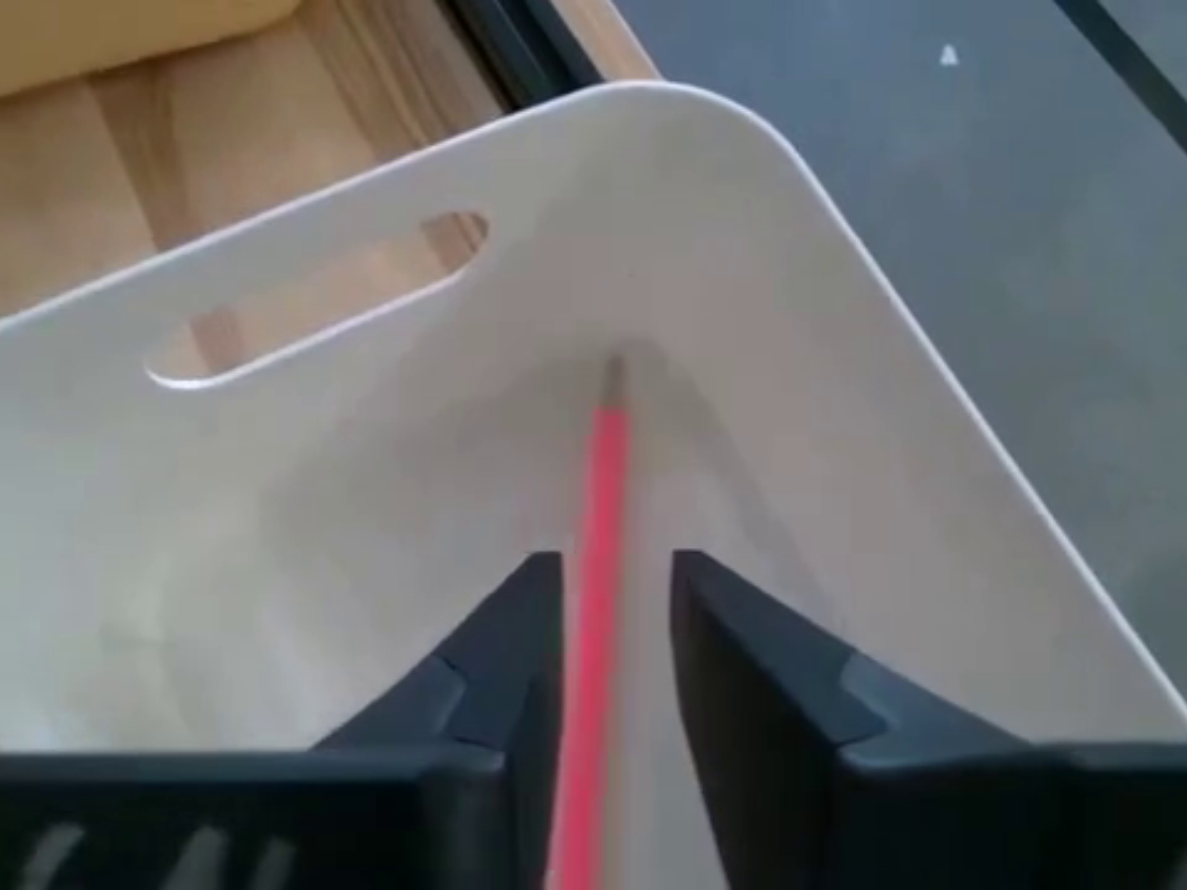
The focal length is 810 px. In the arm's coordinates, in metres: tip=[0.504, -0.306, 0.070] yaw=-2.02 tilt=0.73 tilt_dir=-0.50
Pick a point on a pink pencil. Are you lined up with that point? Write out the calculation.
Pink pencil: at (602, 582)
Spot straight below the gripper: (589, 642)
Gap right in the picture ≈ 0.003 m
Gap up in the picture ≈ 0.012 m
Picture right, in the arm's axes = (cos(yaw), sin(yaw)) = (cos(-2.02), sin(-2.02)) = (-0.434, -0.901)
Picture up, in the arm's axes = (-sin(yaw), cos(yaw)) = (0.901, -0.434)
Move = gap right · picture right + gap up · picture up = 0.003 · (-0.434, -0.901) + 0.012 · (0.901, -0.434) = (0.010, -0.008) m
Target = tip + move = (0.504, -0.306) + (0.010, -0.008) = (0.514, -0.314) m
Length of the move = √(0.010² + (-0.008)²) = 0.013 m
Lined up (within 0.02 m)? 0.013 < 0.02, so yes
